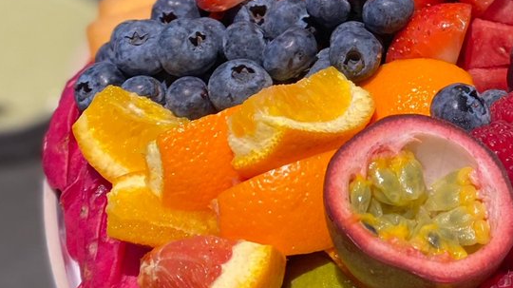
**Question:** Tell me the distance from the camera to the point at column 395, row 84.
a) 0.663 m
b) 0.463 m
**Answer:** b) 0.463 m

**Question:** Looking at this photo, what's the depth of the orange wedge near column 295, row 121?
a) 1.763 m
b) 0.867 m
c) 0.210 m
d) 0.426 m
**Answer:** d) 0.426 m

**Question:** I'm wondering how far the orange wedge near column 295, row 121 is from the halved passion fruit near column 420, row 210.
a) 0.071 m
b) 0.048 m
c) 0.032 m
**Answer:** b) 0.048 m

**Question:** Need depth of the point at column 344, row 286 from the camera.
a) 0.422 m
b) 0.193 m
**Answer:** a) 0.422 m

